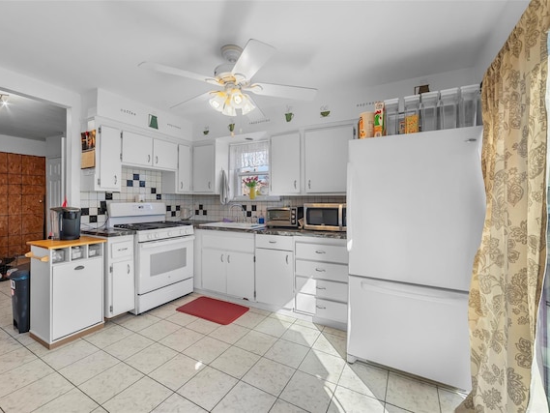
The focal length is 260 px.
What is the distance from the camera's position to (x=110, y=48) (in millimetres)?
2099

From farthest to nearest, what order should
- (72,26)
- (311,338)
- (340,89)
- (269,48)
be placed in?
(340,89) > (311,338) > (72,26) > (269,48)

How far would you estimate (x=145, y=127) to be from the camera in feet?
11.0

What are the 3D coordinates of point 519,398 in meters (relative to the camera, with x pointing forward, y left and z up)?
(1.11, -1.05, -0.83)

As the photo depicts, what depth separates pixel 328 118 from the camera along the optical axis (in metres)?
3.00

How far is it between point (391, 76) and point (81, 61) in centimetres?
290

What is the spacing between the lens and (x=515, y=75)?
47.2 inches

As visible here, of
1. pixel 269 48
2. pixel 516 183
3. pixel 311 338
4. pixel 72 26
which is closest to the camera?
pixel 516 183

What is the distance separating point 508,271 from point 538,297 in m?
0.19

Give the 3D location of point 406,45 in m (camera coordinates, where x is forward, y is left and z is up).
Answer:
(2.05, -1.05, 1.28)

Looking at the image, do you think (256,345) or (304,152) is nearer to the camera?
(256,345)

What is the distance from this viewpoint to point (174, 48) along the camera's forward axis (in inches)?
81.9

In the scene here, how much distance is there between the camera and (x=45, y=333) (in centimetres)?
220

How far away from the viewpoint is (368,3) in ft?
5.29

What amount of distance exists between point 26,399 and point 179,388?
3.06ft

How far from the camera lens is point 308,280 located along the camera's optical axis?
2.69 meters

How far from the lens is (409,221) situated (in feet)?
5.90

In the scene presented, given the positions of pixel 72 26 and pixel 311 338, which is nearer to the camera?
pixel 72 26

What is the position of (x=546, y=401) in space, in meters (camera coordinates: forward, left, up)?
(1.21, -1.27, -0.91)

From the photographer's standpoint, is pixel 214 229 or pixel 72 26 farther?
pixel 214 229

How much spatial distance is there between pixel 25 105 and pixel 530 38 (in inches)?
194

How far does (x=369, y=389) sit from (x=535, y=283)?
125 cm

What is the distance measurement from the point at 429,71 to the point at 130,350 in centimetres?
368
